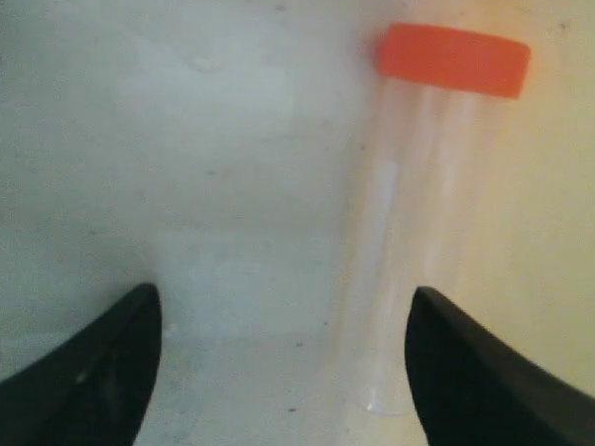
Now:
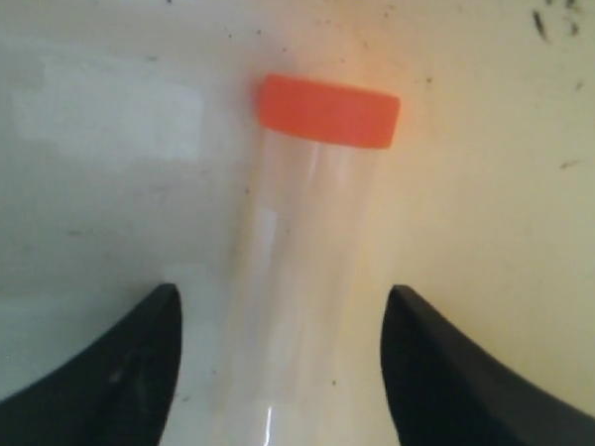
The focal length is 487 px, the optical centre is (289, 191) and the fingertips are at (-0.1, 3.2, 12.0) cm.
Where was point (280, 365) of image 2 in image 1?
[390, 324]
